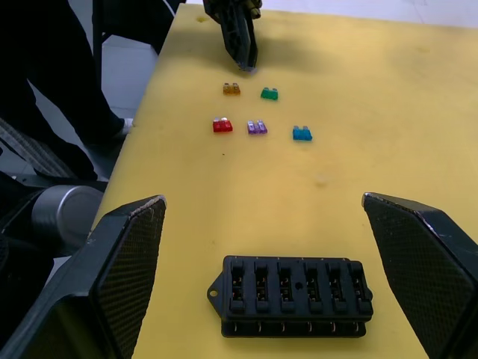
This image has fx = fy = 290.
length of the black slotted fuse box located at column 269, row 297 - 10.3cm
the black slotted fuse box located at column 269, row 297 measured width - 4.7cm
the black slotted fuse box located at column 269, row 297 to the green fuse located at column 267, row 93 straight line - 21.9cm
